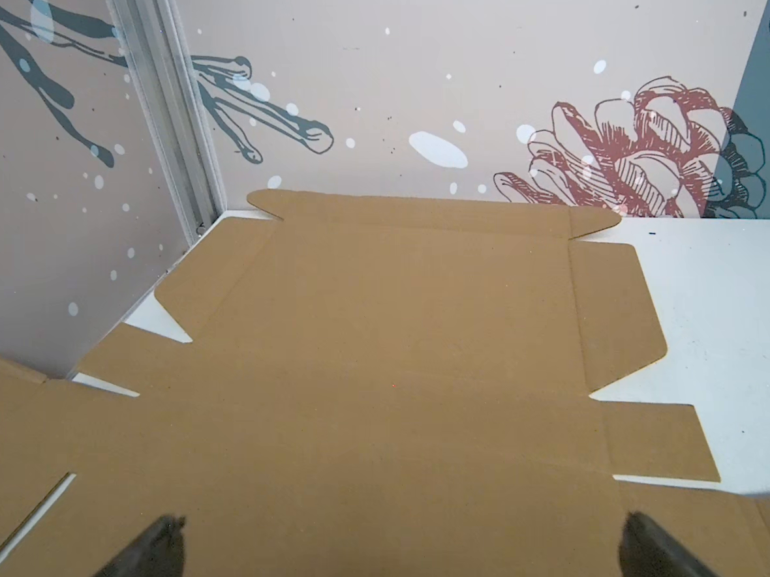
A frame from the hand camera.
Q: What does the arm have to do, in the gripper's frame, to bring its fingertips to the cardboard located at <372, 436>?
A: left by 14 mm, down by 96 mm, forward by 122 mm
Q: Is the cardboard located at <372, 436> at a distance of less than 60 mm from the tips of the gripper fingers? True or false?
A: false
